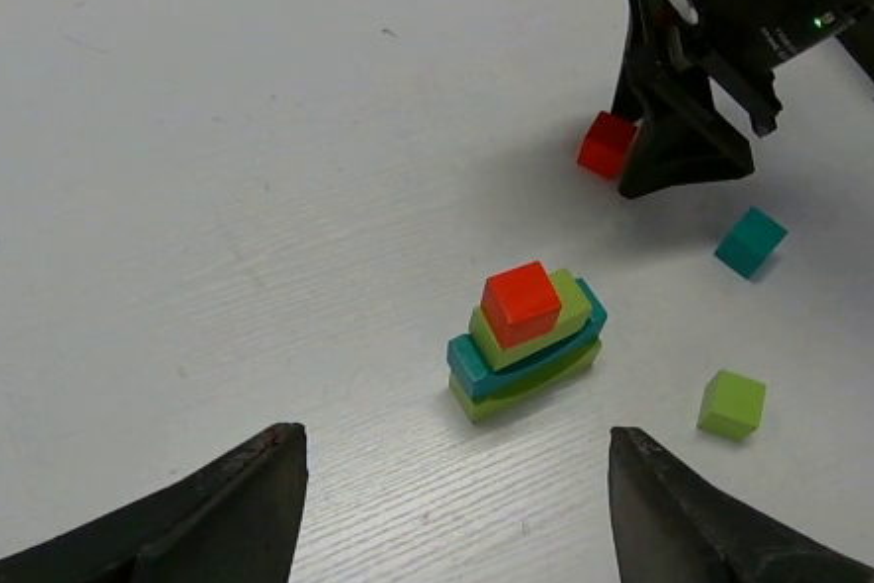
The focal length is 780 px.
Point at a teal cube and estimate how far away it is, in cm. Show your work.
Location: (758, 234)
Endpoints: (732, 266), (769, 217)
Span in the image = √((769 − 732)² + (266 − 217)²) = 61 px
Actual span ≈ 3.3 cm
Distance = focal length × actual span / span in the image = 780 × 3.3 / 61 = 42.2 cm
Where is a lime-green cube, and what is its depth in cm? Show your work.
Location: (730, 412)
Endpoints: (723, 434), (741, 376)
Span in the image = √((741 − 723)² + (434 − 376)²) = 61 px
Actual span ≈ 3.1 cm
Distance = focal length × actual span / span in the image = 780 × 3.1 / 61 = 39.6 cm
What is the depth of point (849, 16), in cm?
34.5
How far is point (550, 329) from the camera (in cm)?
34.3
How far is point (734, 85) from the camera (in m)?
0.374
